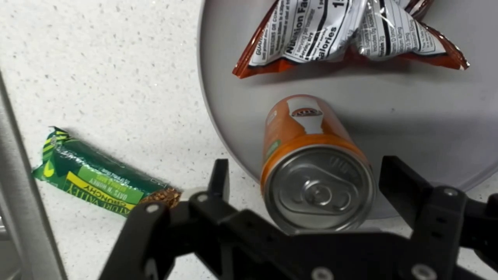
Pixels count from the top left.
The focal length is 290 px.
Q1. How wide is the green granola bar seen at (93, 175), for grasping purposes? Round it. Reply in plain English.
A1. About 4 centimeters across.

Q2. Estimate depth: the green granola bar seen at (93, 175). Round it. Reply in plain English.
A2. Around 23 centimeters.

Q3. Estimate how far from the lens the orange can seen at (315, 166) is. Round it. Reply in plain English.
A3. Its depth is about 14 centimeters.

